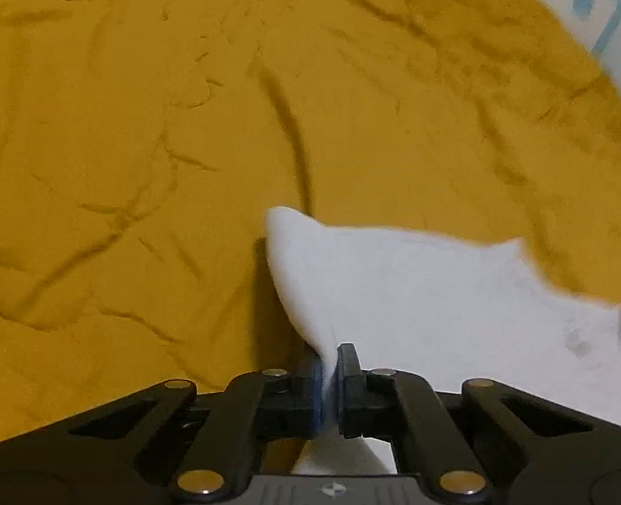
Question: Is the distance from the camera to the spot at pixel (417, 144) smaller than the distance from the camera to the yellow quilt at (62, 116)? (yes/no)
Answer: No.

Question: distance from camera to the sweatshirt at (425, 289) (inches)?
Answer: Maybe 10.4 inches.

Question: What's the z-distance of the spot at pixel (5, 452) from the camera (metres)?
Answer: Roughly 0.058 metres from the viewpoint.

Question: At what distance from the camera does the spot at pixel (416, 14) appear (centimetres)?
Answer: Somewhere near 90.1 centimetres.

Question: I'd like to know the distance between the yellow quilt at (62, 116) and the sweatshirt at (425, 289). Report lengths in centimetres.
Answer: It's about 25.9 centimetres.

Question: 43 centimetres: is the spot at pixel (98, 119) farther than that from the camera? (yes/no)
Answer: No.

